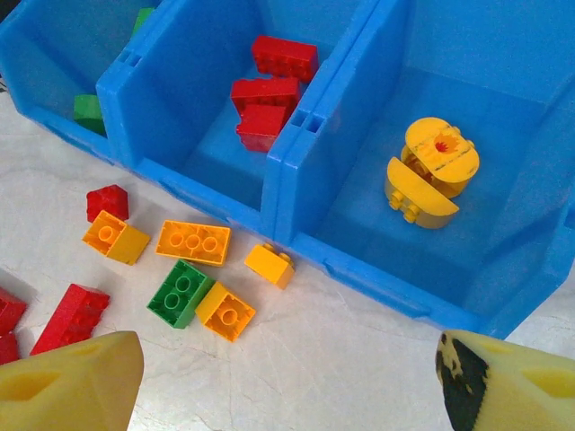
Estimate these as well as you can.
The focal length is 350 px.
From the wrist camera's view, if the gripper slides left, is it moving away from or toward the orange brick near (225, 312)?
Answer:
toward
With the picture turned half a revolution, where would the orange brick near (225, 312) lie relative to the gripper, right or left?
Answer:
right
